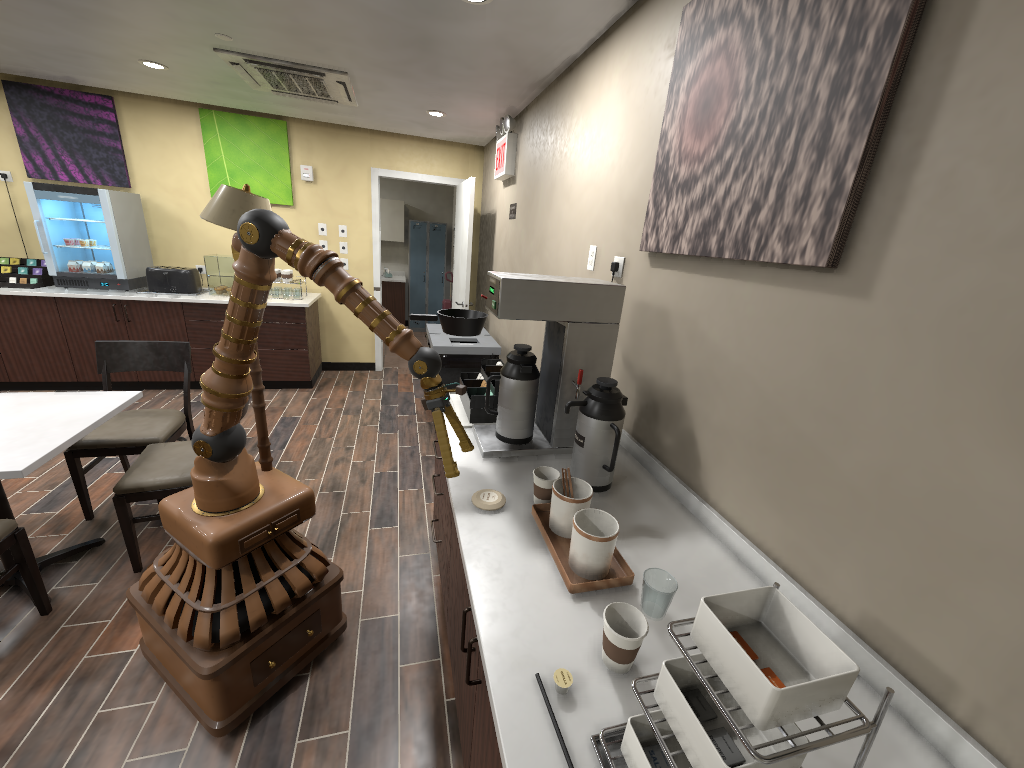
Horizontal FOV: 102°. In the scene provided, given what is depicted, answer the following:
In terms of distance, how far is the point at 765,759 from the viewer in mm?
451

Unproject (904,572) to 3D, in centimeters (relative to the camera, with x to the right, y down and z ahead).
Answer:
(74.0, 35.5, 77.5)

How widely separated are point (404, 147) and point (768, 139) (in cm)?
415.3

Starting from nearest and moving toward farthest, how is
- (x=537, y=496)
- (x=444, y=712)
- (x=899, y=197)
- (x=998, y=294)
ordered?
(x=998, y=294) < (x=899, y=197) < (x=537, y=496) < (x=444, y=712)

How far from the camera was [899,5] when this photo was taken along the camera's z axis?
0.748 meters

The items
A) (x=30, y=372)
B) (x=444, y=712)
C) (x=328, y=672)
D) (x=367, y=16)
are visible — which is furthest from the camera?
(x=30, y=372)

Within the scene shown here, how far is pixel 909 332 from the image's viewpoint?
2.513 feet

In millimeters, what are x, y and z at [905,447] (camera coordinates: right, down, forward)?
(739, 119, 773)

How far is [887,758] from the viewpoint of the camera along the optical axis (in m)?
0.696

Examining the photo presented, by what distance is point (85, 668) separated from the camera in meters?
1.533

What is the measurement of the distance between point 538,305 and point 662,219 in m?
0.531

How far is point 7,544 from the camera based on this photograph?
5.052 feet

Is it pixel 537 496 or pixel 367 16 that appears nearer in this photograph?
pixel 537 496

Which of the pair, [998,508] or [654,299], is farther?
[654,299]

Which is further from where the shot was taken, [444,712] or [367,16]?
[367,16]

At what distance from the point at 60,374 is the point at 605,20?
4981mm

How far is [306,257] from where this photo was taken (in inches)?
42.70

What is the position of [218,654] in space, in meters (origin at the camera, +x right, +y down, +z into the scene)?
(-0.919, 0.847, 1.288)

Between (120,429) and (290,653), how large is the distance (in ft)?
5.495

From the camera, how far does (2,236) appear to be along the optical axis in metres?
3.733

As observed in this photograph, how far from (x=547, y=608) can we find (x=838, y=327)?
0.886m

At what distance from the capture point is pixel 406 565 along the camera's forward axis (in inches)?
84.24

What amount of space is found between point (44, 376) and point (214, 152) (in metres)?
2.493
